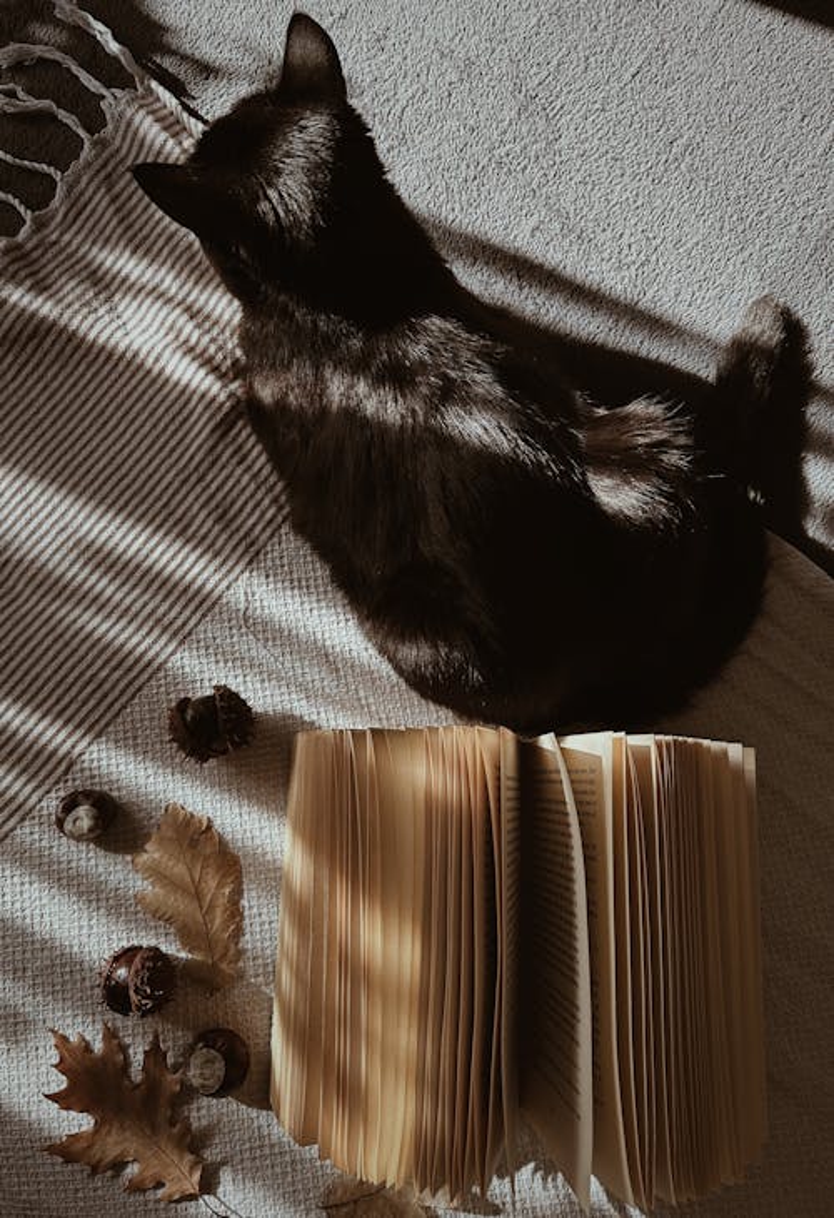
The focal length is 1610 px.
Does the camera see the acorn seen at column 211, row 724 from a shorter distance than the book page seen at column 556, row 970? Answer yes or no.
no

Length of the straight line joining the acorn seen at column 211, row 724 and the book page seen at column 556, row 970?
Straight line: 20.9 cm.

camera to the spot at column 474, row 910 distance pls
It's roughly 61.8 cm from the lens.

Roughly how far is the spot at column 474, row 910 from the spot at column 389, row 691 in the actual scene?
Roughly 18.3 cm.

Let me know the depth of the spot at column 311, row 339.
It's about 70.9 cm away.

How far does the spot at column 356, row 261 lie from the point of view of this shot?
Close to 69.2 cm.

